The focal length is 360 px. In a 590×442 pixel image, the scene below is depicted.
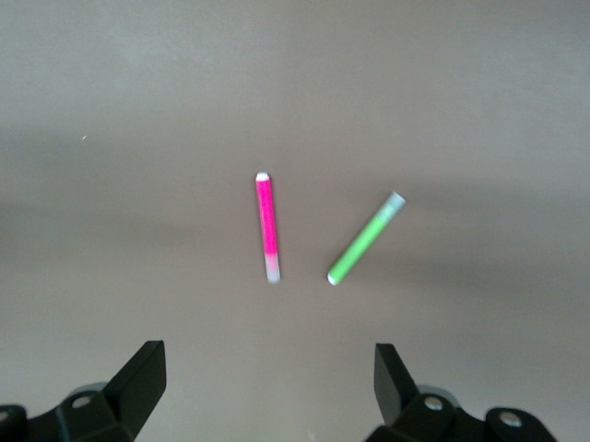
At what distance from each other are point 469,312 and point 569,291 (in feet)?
0.40

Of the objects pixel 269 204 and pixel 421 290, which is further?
pixel 421 290

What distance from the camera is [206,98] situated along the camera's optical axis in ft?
1.27

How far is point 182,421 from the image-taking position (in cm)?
53.4

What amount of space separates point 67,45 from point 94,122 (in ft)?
0.27

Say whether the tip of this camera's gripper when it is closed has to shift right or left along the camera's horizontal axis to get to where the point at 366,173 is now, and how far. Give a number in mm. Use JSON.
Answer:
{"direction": "right", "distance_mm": 89}

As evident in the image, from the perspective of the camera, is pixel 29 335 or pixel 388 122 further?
pixel 29 335

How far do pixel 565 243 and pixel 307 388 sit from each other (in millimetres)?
377

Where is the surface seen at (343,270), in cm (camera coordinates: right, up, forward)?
(5.5, -5.8, 43.1)

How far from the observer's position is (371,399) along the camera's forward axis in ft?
1.65

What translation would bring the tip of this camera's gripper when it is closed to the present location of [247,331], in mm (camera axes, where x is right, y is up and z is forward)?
(-56, -87, 314)

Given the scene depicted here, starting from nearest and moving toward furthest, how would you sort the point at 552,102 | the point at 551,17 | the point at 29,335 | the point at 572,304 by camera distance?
the point at 551,17
the point at 552,102
the point at 572,304
the point at 29,335

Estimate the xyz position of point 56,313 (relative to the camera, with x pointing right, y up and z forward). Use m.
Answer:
(-0.331, -0.126, 0.486)

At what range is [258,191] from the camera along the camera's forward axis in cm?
40.9

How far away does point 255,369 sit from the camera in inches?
19.56

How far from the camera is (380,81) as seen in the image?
37.3 centimetres

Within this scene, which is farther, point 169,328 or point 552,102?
point 169,328

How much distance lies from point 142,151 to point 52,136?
0.11 m

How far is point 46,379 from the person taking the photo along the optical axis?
0.52 meters

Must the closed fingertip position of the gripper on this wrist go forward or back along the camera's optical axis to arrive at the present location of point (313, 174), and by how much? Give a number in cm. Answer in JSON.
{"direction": "forward", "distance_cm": 24.4}

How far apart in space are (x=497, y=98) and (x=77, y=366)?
2.110 feet

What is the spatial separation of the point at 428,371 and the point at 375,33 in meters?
0.42

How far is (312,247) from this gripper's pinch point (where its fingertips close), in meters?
0.28

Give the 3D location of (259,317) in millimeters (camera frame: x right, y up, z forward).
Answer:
(-50, -125, 470)

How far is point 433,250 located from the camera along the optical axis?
1.402 feet

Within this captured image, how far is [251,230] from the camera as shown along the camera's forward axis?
1.419ft

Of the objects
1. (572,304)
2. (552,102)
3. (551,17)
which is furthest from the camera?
(572,304)
